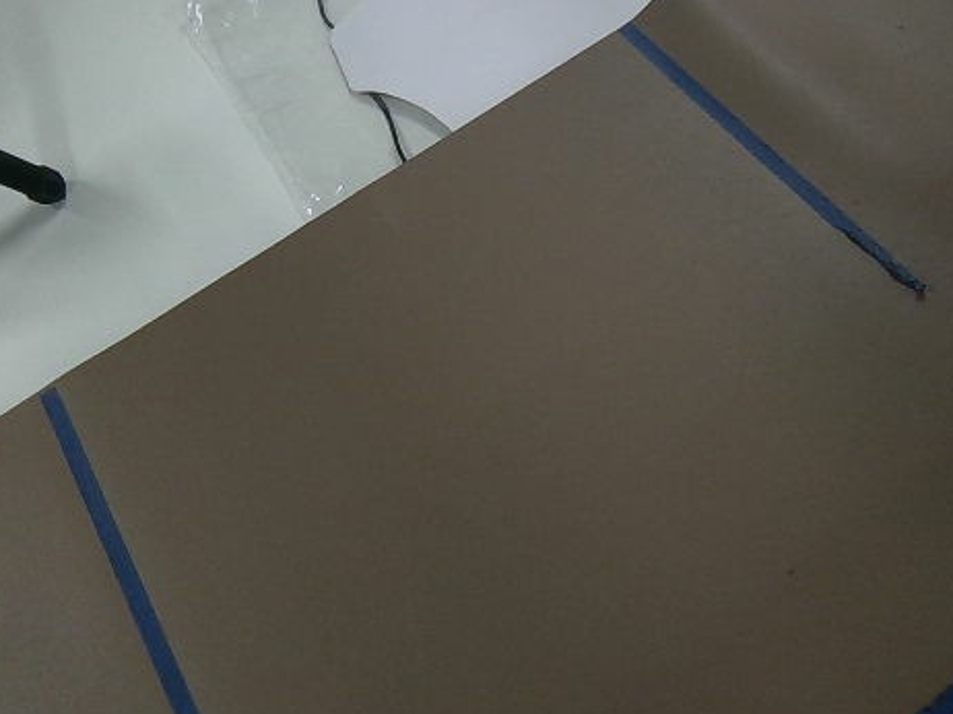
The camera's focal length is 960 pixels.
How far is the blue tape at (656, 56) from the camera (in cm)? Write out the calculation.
True span ≈ 21.5 cm
Opposite edges: (623, 27), (922, 294)
Span in the image = √((922 − 623)² + (294 − 27)²) = 401 px
Distance from the camera = focal length × true span / span in the image = 960 × 21.5 / 401 = 51.5 cm
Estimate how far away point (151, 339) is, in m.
0.441
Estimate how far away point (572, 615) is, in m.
0.385
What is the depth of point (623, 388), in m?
0.430
